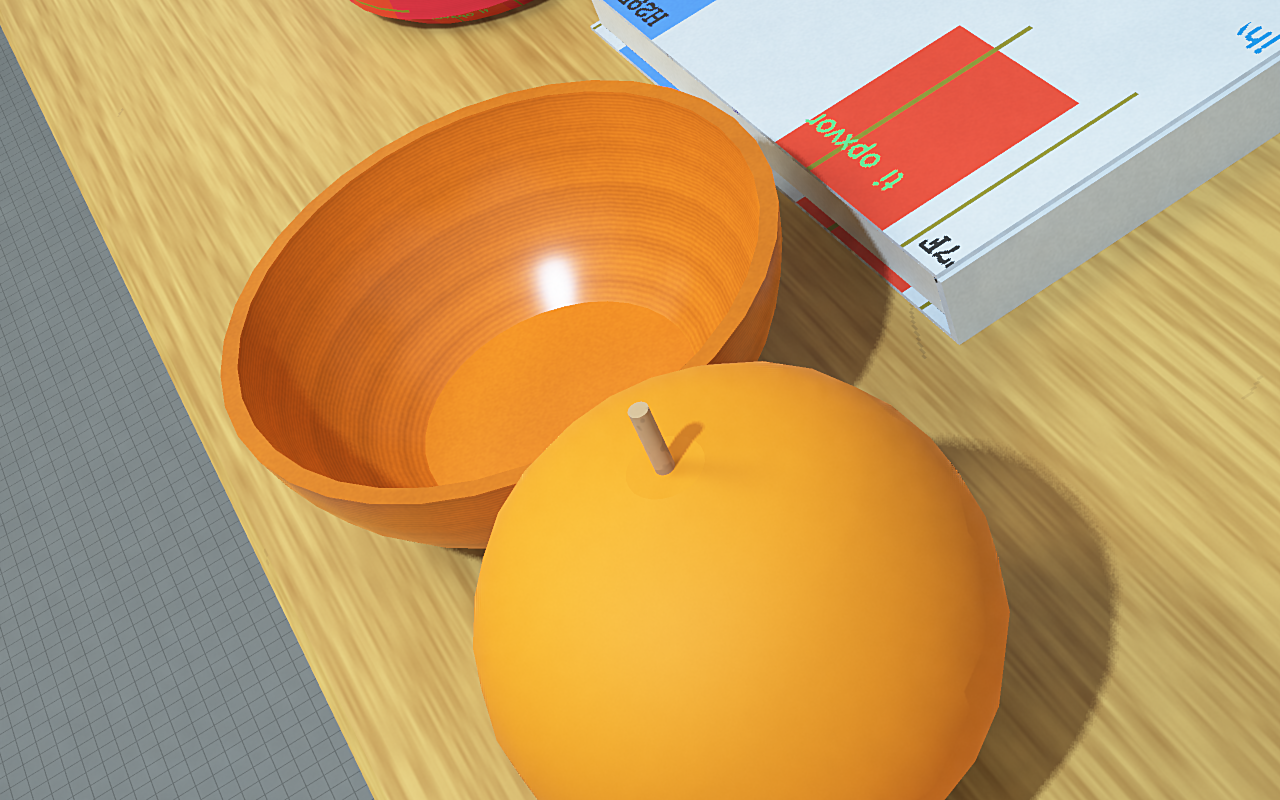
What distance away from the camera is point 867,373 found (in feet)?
1.04

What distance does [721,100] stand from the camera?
13.98 inches

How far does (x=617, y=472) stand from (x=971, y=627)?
0.04 meters

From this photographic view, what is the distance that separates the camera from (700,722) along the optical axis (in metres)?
0.22

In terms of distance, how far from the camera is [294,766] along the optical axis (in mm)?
1514

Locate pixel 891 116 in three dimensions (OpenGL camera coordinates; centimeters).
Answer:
(4.3, 4.9, -33.5)

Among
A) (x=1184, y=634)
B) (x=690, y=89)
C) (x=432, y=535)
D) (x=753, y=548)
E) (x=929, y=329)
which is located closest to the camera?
(x=753, y=548)

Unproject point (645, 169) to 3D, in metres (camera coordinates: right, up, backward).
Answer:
(0.001, 0.040, -0.336)

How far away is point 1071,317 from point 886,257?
1.36 inches

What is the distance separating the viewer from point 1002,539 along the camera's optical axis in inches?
11.24

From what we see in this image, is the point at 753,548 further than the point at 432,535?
No

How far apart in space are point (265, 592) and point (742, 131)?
1.40m

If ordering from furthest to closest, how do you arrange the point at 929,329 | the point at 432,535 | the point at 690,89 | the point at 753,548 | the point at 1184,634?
the point at 690,89, the point at 929,329, the point at 432,535, the point at 1184,634, the point at 753,548

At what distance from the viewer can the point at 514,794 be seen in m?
0.28

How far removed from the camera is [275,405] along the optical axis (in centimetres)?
31.8

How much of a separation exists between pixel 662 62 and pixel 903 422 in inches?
6.35

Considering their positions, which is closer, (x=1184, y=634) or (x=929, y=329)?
(x=1184, y=634)

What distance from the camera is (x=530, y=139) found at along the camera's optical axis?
0.34m

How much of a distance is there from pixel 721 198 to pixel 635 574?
11.6 cm

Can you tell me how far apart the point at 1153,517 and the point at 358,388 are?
0.445 ft

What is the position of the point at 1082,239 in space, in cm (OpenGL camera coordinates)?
(7.2, 2.6, -31.5)

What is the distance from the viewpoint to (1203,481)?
281 millimetres
